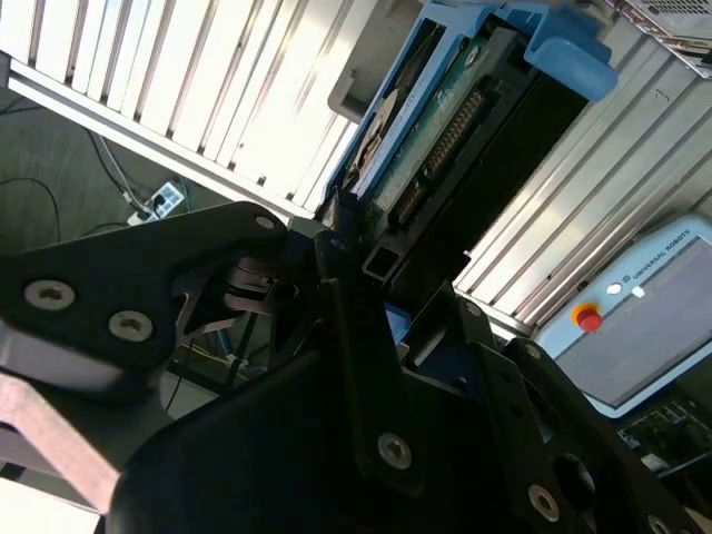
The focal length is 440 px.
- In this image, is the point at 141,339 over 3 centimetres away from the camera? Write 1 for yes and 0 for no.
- 1
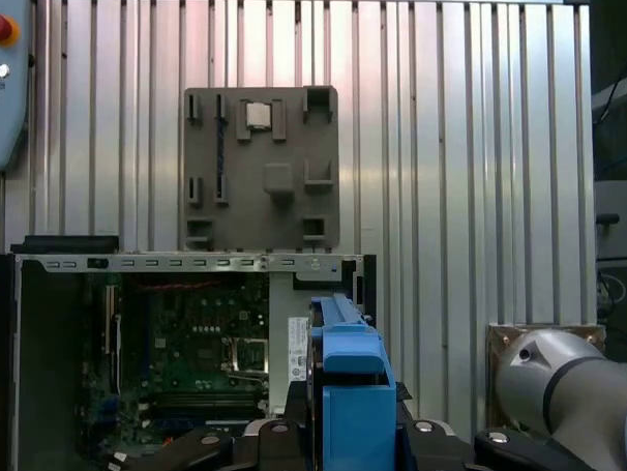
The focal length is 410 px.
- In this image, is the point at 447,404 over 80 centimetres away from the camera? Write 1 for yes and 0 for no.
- 0
